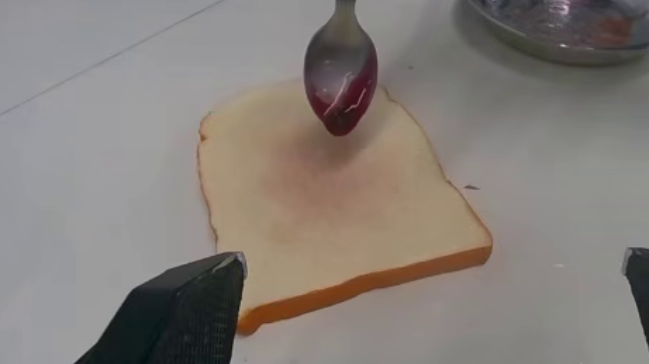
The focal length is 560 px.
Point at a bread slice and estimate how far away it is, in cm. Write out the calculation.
Position in the image: (332, 217)
Edges: (211, 224), (435, 157)
Size in pixels = √((435 - 211)² + (224 - 157)²) = 234 px
Real size ≈ 10.5 cm
Distance from the camera = focal length · real size / size in pixels = 560 · 10.5 / 234 = 25.1 cm
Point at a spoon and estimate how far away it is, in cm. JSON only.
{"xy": [339, 61], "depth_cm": 23.8}
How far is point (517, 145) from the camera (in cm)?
27.2
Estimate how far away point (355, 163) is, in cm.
25.6
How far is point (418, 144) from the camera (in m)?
0.268
